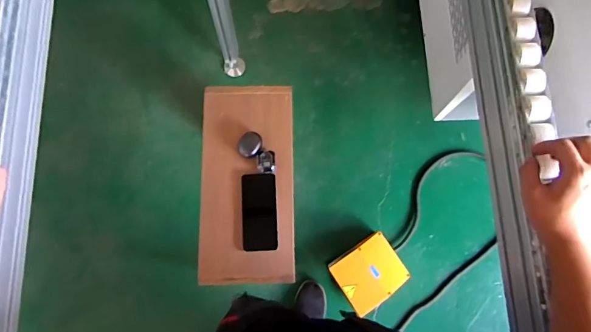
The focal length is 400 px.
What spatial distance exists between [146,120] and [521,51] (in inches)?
45.63

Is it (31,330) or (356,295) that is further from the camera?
(31,330)

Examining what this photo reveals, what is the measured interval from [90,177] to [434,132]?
116.8 centimetres

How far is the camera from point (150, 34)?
1.518 m

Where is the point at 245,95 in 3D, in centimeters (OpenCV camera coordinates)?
(-10.8, -15.4, 87.7)

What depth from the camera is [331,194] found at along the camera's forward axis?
1336 mm

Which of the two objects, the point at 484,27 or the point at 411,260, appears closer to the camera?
the point at 484,27

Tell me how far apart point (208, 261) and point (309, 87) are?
2.694ft

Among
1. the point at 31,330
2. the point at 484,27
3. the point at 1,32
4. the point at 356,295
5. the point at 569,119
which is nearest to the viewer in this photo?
the point at 1,32

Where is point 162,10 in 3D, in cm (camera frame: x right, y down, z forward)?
(-48.8, -57.3, 148.1)

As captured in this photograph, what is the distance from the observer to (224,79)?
1.437m

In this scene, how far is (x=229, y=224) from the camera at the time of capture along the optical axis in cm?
82.0

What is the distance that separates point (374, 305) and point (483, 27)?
83.2cm

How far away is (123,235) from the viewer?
1.306 metres

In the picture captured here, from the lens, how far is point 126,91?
1378mm

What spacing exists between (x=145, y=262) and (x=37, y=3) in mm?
873

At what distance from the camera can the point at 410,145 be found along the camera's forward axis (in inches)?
52.40

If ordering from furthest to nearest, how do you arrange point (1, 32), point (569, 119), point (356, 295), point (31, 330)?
point (31, 330) → point (356, 295) → point (569, 119) → point (1, 32)

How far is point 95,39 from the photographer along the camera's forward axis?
1.571m

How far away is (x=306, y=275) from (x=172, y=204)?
48.6 cm

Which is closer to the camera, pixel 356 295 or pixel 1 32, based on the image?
pixel 1 32

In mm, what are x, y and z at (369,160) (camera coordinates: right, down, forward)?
(252, -18, 1365)

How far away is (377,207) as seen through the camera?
132.0cm
